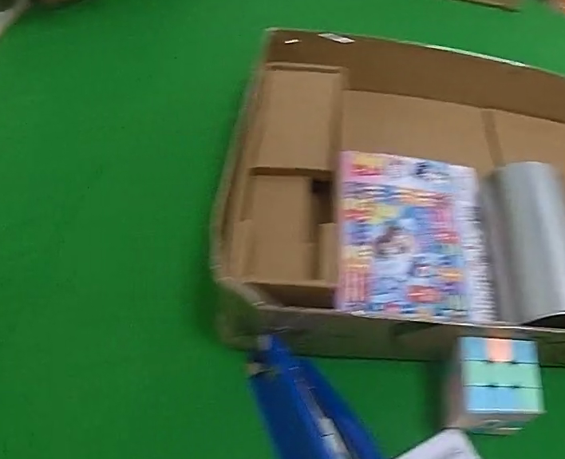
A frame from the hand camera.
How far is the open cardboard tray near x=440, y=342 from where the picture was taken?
~31.2 cm
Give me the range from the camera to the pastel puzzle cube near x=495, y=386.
~27.8 cm
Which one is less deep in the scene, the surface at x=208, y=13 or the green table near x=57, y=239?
the green table near x=57, y=239
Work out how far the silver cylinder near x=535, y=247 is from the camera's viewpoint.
~32.2 cm
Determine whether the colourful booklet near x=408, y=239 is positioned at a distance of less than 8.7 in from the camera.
no
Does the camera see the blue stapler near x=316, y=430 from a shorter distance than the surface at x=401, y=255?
yes
